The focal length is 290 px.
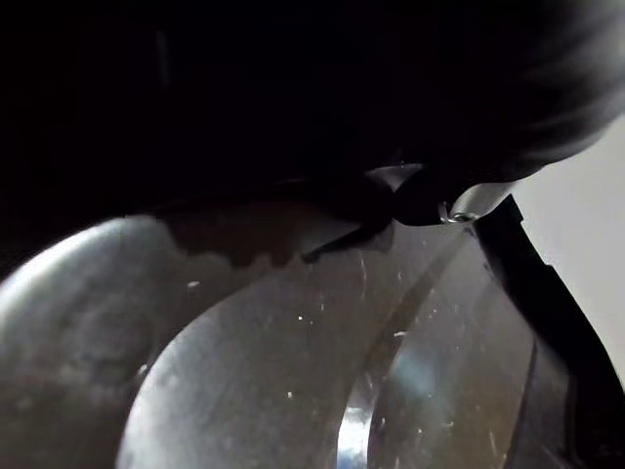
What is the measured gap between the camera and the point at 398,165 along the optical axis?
7.9 cm

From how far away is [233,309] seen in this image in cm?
7.2

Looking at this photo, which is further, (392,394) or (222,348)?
(392,394)

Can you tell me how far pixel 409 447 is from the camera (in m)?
0.087

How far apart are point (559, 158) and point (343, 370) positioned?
0.237ft

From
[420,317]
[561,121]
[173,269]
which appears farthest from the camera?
[420,317]

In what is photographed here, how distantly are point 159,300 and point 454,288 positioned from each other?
0.356 ft

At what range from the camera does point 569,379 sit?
19.8 centimetres

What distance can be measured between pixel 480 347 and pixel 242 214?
10.8 cm

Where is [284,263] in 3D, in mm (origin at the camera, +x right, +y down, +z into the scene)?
(-10, 5, 81)

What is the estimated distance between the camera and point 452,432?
97 millimetres

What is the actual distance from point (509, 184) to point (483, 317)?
0.074 meters

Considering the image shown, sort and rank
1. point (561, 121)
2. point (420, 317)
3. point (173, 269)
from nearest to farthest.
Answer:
point (561, 121) → point (173, 269) → point (420, 317)

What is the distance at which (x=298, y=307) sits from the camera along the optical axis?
0.079m

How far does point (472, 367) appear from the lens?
0.114 meters

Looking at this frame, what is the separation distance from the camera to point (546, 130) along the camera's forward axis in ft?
0.184

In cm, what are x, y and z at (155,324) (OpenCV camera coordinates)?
(-3.6, 1.8, 6.5)

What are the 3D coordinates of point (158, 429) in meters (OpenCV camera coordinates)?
(-0.031, 0.036, 0.058)

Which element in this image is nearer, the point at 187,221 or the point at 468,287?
the point at 187,221

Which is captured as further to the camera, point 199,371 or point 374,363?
point 374,363

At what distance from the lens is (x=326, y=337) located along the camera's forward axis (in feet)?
0.268

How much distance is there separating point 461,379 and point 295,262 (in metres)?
0.077

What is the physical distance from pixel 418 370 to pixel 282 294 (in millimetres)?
55
